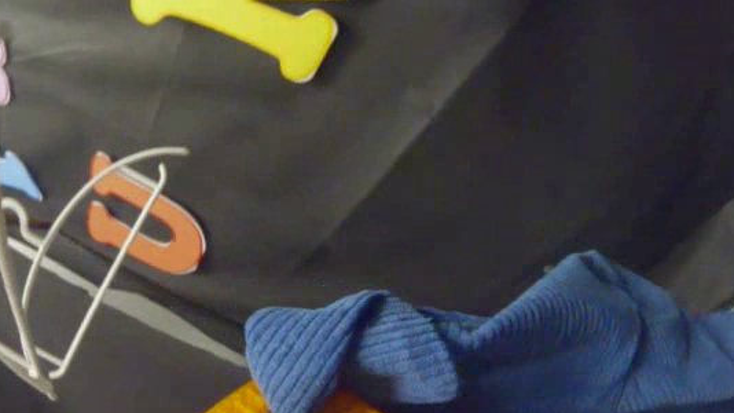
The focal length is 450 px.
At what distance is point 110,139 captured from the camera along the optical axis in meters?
0.641

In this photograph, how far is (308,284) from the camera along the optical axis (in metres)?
0.729

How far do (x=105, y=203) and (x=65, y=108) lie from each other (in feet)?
0.729

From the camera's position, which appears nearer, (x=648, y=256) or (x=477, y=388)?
(x=477, y=388)

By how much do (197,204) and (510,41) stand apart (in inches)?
21.43

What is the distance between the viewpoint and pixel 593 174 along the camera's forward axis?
54.6 centimetres

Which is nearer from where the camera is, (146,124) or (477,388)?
(477,388)

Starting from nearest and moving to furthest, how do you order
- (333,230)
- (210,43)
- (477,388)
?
(477,388) < (210,43) < (333,230)

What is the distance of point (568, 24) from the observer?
0.444 m

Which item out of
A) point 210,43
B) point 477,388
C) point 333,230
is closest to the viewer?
point 477,388

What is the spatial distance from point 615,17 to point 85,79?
2.543 feet

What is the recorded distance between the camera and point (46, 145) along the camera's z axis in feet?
2.182

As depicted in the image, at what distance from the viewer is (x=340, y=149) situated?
1.934ft

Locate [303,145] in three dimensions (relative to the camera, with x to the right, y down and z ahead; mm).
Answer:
(-86, -95, 594)

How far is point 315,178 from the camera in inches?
24.34

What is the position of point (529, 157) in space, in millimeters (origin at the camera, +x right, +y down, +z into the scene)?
(213, -69, 544)

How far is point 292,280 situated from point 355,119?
0.342 meters

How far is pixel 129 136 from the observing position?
0.634 metres

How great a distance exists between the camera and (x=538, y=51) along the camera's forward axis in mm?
468

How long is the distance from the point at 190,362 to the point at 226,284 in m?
0.226

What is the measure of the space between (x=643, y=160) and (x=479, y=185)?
24.7 cm

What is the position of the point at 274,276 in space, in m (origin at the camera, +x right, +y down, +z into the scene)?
(-0.157, 0.137, 0.741)

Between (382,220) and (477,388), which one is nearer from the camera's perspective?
(477,388)
